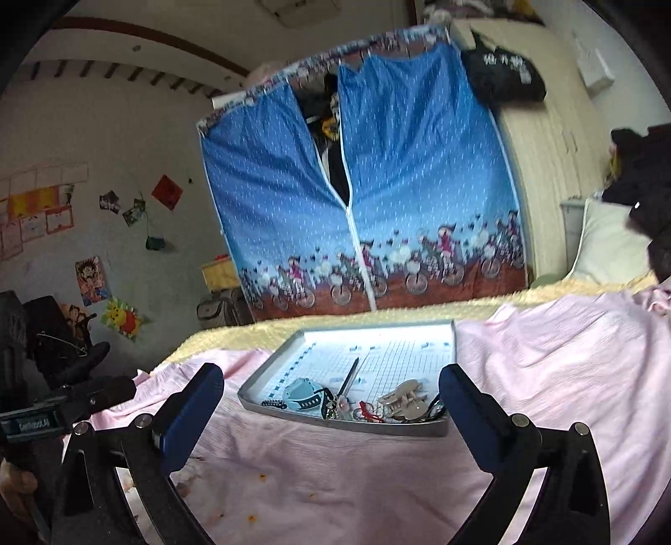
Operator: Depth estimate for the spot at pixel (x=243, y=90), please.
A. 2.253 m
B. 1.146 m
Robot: B
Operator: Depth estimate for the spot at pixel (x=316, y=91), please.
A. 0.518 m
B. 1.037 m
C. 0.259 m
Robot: B
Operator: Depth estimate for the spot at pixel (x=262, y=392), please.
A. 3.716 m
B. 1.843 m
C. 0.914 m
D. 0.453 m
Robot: D
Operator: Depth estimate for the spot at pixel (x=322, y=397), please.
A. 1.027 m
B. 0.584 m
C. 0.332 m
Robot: C
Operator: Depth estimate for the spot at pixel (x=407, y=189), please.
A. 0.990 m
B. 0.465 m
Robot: A
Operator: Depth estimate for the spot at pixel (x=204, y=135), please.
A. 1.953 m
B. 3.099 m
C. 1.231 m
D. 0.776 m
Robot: C
